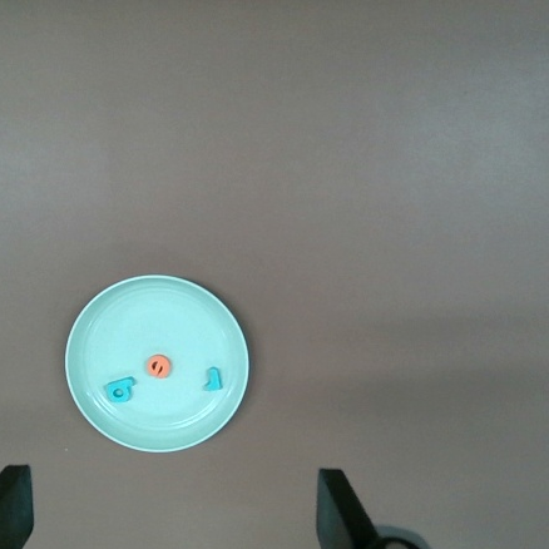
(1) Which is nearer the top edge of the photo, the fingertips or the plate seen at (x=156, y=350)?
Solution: The plate seen at (x=156, y=350) is closer to the top edge than the fingertips.
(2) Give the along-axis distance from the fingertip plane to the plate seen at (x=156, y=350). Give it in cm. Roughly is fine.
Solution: 38 centimetres ahead.
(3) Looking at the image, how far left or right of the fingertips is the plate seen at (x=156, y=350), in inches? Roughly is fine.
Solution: Should be 2 inches to the left.
